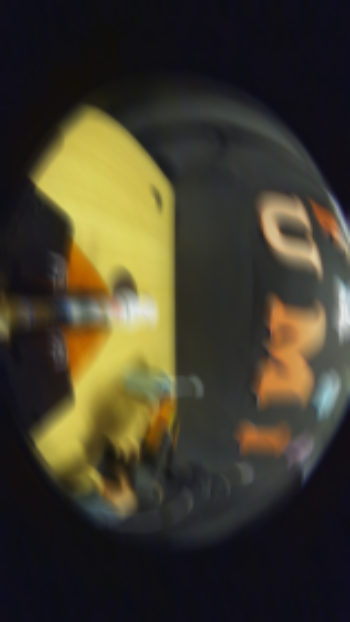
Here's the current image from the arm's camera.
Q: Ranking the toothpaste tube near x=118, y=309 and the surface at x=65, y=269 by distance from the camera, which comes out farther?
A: The toothpaste tube near x=118, y=309
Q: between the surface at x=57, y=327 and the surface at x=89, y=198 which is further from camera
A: The surface at x=89, y=198
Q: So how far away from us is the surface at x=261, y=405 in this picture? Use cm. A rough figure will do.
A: Around 41cm
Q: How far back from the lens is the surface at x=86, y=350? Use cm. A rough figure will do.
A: Around 9cm
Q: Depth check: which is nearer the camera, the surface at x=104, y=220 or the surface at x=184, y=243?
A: The surface at x=104, y=220
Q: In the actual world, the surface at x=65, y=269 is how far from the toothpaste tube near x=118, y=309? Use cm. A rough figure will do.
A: Around 7cm
